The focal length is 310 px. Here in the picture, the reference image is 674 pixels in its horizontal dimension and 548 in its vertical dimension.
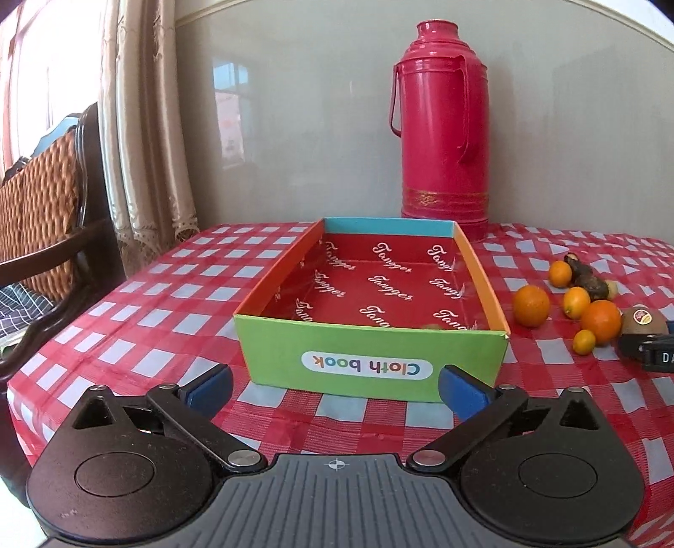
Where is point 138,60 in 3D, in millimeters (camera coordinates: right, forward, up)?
(-411, 417, 475)

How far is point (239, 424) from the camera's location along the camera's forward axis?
0.176 meters

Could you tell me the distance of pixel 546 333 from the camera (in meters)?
0.232

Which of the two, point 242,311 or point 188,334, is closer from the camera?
point 242,311

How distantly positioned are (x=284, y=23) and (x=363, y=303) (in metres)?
0.582

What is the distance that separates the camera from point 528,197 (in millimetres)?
512

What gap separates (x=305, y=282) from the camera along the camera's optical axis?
1.048 ft

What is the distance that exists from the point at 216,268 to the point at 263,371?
9.94 inches

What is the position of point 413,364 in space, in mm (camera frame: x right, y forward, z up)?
(42, 168, -41)

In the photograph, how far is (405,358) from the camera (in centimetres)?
16.7

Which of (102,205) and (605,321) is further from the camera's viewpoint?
(102,205)

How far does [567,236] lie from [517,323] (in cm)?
35.7

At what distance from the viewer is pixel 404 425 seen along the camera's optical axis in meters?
0.170

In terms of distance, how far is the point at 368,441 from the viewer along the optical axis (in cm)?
16.2

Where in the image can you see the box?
(371, 321)

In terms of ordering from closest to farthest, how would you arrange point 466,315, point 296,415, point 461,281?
point 296,415 → point 466,315 → point 461,281

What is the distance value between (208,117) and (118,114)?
0.671 feet

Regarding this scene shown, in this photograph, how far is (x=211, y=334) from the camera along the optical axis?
0.866 feet
